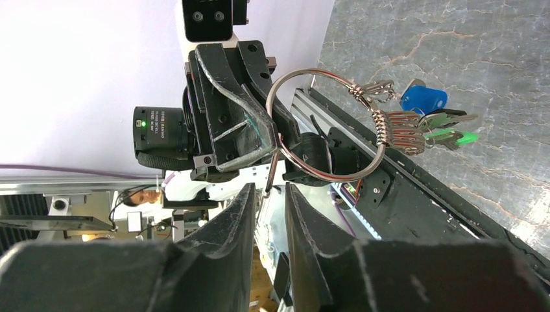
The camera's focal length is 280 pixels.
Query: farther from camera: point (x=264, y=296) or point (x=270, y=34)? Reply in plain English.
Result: It's point (x=264, y=296).
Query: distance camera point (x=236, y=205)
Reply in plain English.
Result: The camera is 110 mm from point (x=236, y=205).
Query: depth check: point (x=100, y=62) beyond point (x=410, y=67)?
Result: Yes
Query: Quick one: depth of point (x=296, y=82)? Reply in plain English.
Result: 764 mm or so.
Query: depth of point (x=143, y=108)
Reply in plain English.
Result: I'd estimate 293 mm.
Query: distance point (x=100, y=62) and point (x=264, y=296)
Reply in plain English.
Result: Roughly 2843 mm in a straight line.
